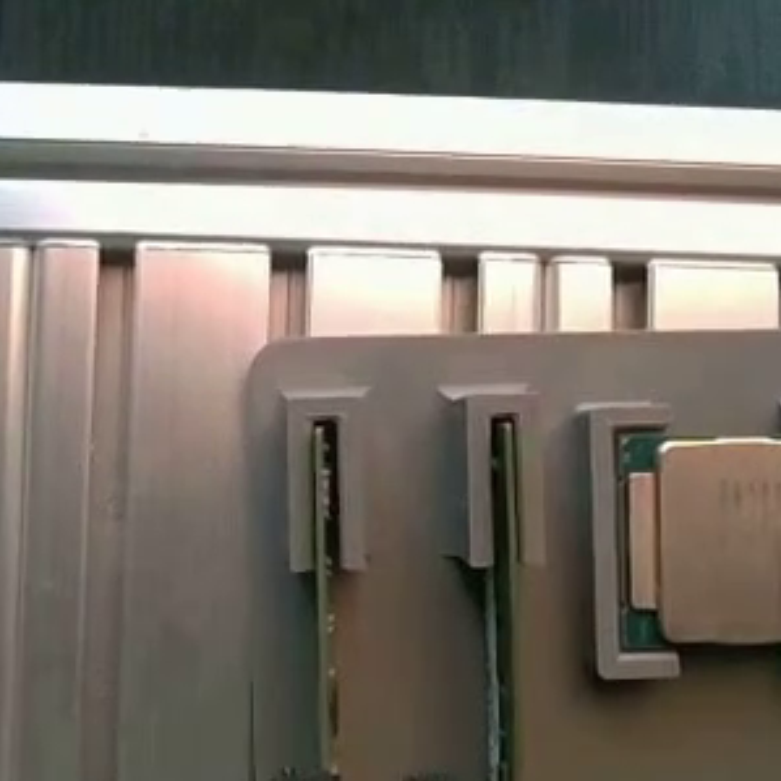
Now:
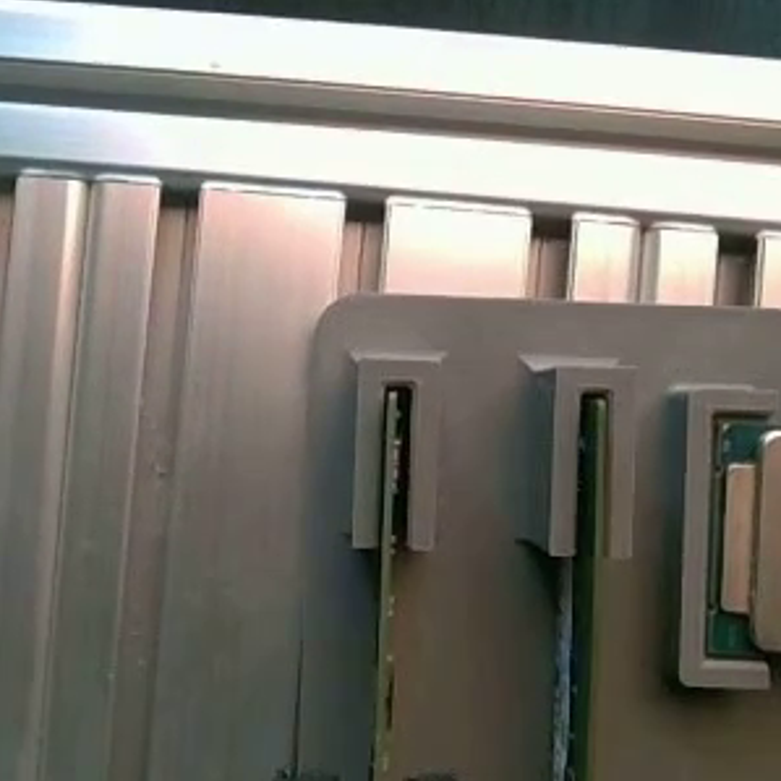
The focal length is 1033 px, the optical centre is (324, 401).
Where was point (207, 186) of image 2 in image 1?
[142, 246]
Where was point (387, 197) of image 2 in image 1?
[309, 247]
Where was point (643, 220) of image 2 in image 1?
[544, 256]
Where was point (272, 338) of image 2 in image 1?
[209, 383]
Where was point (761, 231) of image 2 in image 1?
[650, 260]
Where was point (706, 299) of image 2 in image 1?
[604, 324]
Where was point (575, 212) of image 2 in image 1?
[482, 252]
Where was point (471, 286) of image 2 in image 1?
[389, 325]
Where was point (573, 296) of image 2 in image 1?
[483, 329]
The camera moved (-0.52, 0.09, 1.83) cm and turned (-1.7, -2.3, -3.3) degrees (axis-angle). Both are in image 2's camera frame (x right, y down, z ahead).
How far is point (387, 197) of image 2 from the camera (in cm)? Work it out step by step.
In image 1: (309, 247)
Lens distortion: small
Without the rotation = (309, 247) rotated by (1.7, 2.3, 3.3) degrees = (360, 216)
Shift in x = 360 - 387 = -27 px
Pixels from centre = 360 - 324 = 36 px
Depth = (focal length · move right - pixels from centre · move ahead) / shift = (1033 · (-0.52) - 36 · 1.83) / (-27) = (-537.16 - 65.88) / (-27) = -603.04 / (-27) = 22.3 cm
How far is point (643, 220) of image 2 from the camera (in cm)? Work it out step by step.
In image 1: (544, 256)
Lens distortion: small
Without the rotation = (544, 256) rotated by (1.7, 2.3, 3.3) degrees = (598, 237)
Shift in x = 598 - 643 = -45 px
Pixels from centre = 598 - 324 = 274 px
Depth = (focal length · move right - pixels from centre · move ahead) / shift = (1033 · (-0.52) - 274 · 1.83) / (-45) = (-537.16 - 501.42) / (-45) = -1038.58 / (-45) = 23.1 cm
